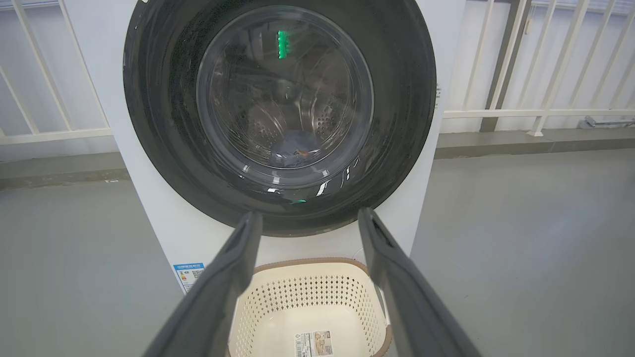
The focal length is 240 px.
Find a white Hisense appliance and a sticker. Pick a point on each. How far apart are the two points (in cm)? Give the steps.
White Hisense appliance: at (272, 97), depth ~ 41.1 cm
Sticker: at (314, 345), depth ~ 48.7 cm
Offset in the image plane ~ 48.6 cm
Depth offset = 48.7 - 41.1 = 7.6 cm
Distance = sqrt(offset in the image plane**2 + depth offset**2) = sqrt(48.6**2 + 7.6**2) = 49.2 cm
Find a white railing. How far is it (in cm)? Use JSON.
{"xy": [71, 133], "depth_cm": 98.9}
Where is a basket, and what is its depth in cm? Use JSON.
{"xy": [309, 311], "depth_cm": 55.0}
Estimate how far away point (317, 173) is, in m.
0.46
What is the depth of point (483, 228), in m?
0.79
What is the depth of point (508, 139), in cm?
136.6
